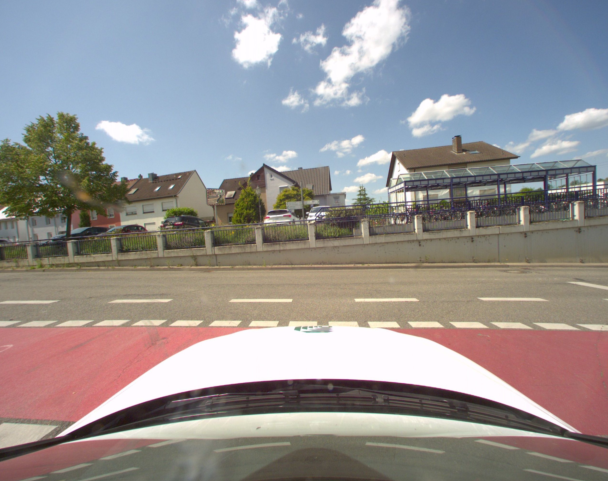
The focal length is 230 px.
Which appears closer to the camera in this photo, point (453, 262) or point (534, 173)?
point (453, 262)

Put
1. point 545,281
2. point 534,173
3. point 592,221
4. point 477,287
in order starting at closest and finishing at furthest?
1. point 477,287
2. point 545,281
3. point 592,221
4. point 534,173

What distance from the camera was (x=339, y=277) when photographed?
8749mm

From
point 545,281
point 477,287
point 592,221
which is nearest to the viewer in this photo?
point 477,287

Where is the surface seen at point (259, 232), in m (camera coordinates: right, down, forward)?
(-2.16, -0.39, 11.32)

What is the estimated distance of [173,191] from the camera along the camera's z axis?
36452mm

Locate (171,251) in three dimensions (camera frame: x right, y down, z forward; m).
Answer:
(-6.64, 0.53, 11.85)

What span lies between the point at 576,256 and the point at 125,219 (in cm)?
5084

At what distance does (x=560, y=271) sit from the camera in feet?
30.1

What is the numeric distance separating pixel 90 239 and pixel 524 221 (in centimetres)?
2219

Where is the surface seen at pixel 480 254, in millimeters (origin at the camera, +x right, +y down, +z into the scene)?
(8497, 682, 10994)

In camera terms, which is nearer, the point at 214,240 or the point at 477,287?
the point at 477,287

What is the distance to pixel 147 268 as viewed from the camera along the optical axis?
11625 millimetres

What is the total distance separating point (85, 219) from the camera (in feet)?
125

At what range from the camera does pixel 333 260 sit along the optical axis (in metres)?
11.2

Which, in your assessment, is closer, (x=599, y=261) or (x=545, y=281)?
(x=545, y=281)

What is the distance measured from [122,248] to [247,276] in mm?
7934

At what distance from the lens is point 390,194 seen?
52.1 feet

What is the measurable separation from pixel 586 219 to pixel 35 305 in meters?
20.6

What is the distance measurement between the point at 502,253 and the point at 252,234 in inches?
480

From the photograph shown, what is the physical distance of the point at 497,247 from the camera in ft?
36.0

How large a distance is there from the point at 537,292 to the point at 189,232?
13340 mm

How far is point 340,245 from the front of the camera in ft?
36.6
